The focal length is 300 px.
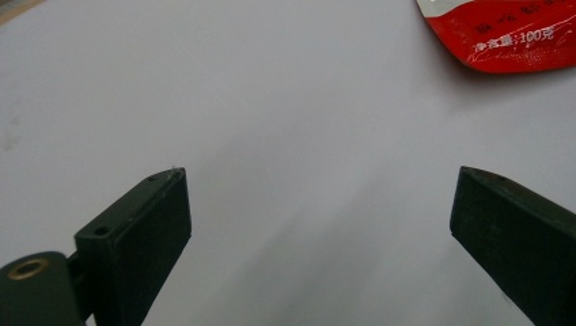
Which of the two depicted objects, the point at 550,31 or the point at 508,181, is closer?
the point at 508,181

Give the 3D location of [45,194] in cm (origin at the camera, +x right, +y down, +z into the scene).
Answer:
(-14.5, 2.0, 17.6)

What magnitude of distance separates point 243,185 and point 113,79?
14.9cm

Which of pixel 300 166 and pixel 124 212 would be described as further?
pixel 300 166

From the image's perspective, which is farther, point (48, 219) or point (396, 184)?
point (48, 219)

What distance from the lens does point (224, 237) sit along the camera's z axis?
0.144 meters

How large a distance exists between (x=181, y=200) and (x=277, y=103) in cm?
10.9

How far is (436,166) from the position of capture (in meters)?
0.145

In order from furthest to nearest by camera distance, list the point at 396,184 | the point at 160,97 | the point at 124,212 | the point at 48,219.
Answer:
the point at 160,97, the point at 48,219, the point at 396,184, the point at 124,212

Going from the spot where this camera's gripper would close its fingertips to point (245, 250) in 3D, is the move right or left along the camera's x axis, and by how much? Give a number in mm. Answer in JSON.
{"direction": "left", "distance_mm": 30}

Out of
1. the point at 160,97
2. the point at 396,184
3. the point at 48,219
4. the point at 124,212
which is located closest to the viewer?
the point at 124,212

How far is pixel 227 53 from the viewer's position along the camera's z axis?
0.710 feet

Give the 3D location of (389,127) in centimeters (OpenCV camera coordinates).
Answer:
(5.6, -1.9, 16.1)

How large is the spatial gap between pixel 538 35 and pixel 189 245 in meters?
0.206

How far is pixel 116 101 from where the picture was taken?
21.0 centimetres

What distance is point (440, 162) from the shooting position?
145mm

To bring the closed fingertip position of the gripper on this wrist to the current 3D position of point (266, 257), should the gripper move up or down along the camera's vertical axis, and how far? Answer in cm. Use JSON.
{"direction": "down", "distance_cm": 3.7}

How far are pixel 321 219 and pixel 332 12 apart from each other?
16.3 centimetres

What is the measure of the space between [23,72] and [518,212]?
1.123 ft

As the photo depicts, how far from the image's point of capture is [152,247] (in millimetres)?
73

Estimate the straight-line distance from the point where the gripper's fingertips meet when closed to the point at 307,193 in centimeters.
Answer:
3.7

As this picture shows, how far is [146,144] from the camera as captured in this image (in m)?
0.184

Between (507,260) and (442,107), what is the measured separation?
0.107 metres

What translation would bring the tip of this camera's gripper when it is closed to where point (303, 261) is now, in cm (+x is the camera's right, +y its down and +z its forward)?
(-0.3, 3.8, 1.9)

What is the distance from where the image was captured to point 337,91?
0.180 meters

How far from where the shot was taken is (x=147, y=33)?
24.9 centimetres

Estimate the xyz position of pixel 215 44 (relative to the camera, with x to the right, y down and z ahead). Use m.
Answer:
(-0.055, -0.091, 0.225)
